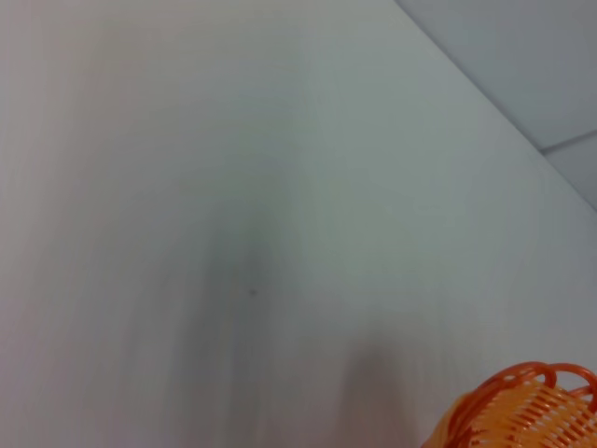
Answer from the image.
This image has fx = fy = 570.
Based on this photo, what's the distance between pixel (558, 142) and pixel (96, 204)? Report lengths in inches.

It's about 18.5 inches.

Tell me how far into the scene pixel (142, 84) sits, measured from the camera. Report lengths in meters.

Maybe 0.212 meters.

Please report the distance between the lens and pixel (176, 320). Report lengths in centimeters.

About 19.4 centimeters.

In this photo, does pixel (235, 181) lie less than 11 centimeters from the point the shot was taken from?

no

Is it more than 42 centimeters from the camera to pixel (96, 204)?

no

